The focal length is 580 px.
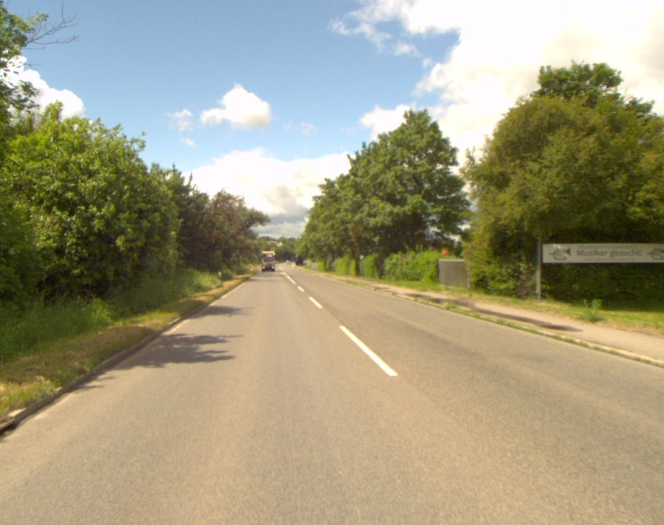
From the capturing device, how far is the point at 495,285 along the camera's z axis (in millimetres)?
25025

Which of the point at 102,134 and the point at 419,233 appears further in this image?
the point at 419,233

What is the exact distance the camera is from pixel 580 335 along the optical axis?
14.2m

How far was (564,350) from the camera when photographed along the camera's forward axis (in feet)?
39.0

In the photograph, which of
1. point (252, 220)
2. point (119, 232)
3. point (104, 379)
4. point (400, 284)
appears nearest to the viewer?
point (104, 379)

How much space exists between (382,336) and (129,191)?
886 centimetres

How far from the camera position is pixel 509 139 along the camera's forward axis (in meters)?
22.5

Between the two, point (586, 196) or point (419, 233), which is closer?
point (586, 196)

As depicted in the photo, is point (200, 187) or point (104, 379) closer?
point (104, 379)

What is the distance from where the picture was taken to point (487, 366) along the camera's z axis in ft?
32.1

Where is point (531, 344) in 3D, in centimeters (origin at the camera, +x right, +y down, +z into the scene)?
(417, 176, 1284)

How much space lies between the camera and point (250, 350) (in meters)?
10.8

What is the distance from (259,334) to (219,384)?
5348mm

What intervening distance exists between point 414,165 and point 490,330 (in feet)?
109

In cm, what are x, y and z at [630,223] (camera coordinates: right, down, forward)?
(1052, -140, 2197)

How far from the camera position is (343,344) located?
459 inches

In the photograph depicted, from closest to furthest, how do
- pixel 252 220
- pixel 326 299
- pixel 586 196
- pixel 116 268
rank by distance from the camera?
pixel 116 268 < pixel 586 196 < pixel 326 299 < pixel 252 220

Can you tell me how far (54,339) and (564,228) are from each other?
1721cm

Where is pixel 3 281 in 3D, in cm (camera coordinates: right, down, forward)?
(-733, 42, 1209)

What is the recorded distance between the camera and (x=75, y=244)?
50.6 ft

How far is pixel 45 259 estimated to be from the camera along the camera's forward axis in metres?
15.8

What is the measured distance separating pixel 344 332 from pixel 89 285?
7.86m

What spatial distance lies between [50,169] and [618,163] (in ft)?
65.1
